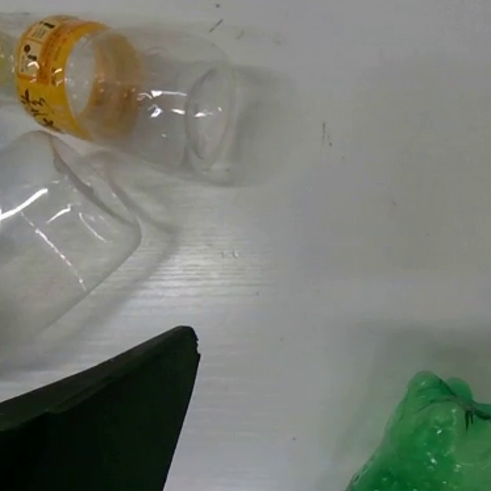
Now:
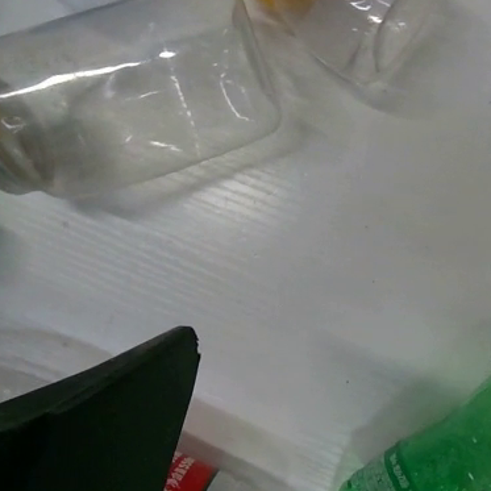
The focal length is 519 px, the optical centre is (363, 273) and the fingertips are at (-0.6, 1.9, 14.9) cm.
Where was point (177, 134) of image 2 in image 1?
[59, 277]
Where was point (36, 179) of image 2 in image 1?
out of view
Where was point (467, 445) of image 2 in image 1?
[403, 460]
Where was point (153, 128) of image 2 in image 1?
[36, 280]
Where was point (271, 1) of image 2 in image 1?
[90, 137]
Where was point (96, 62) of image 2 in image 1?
out of view
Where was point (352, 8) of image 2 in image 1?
[153, 120]
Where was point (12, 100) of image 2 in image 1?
out of view
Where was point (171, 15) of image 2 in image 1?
[11, 177]
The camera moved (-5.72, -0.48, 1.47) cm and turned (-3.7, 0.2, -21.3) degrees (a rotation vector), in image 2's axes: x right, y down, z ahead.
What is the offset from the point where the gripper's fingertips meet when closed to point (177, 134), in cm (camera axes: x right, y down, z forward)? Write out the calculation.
In image 1: (59, 277)
Lens distortion: small
Without the rotation = (59, 277) rotated by (3.7, -0.2, 21.3) degrees = (80, 132)
Disparity in x = 80 - 177 = -97 px
Pixels from centre = 80 - 363 = -283 px
Depth = (focal length * move right - pixels from centre * move ahead) / disparity = (519 * (-5.72) - (-283) * 1.47) / (-97) = (-2968.68 - (-416.01)) / (-97) = -2552.67 / (-97) = 26.3 cm
Right of the camera = (x - centre x) * depth / focal length = (177 - 363) * 26.3 / 519 = -9.4 cm
Down from the camera = (y - centre y) * depth / focal length = (134 - 273) * 26.3 / 519 = -7.0 cm
Offset = (right, down, depth) - fingertips = (-9.4, -7.0, 26.3) - (-0.6, 1.9, 14.9) = (-8.8, -8.9, 11.4) cm
Is that point where the fingertips would close? no
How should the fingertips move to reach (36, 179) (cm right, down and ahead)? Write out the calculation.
In image 1: out of view, so can't triangulate
Estimated depth ≈ 22.4 cm
Right of the camera ≈ -14.3 cm
Down from the camera ≈ -4.1 cm
Offset = (right, down, depth) - fingertips = (-14.3, -4.1, 22.4) - (-0.6, 1.9, 14.9) = (-13.7, -6.0, 7.5) cm
Is that point where the fingertips would close? no
